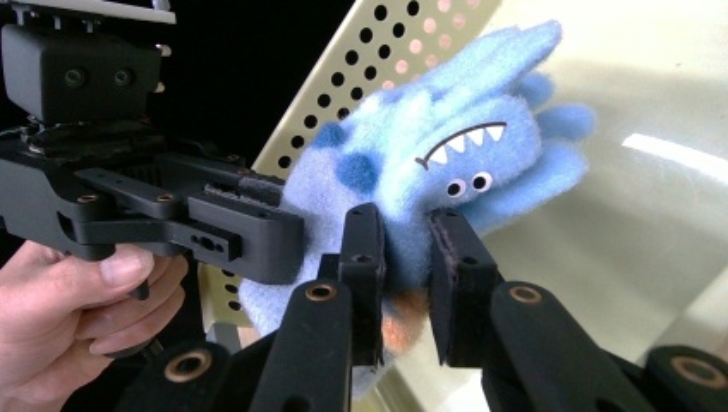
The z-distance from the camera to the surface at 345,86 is 22.6 cm.
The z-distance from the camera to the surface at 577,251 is 15.8 cm.
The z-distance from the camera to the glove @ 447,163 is 8.6 cm.
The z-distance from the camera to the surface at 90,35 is 16.3 cm.
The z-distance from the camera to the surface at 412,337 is 9.7 cm.
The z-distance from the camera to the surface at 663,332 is 12.8 cm.
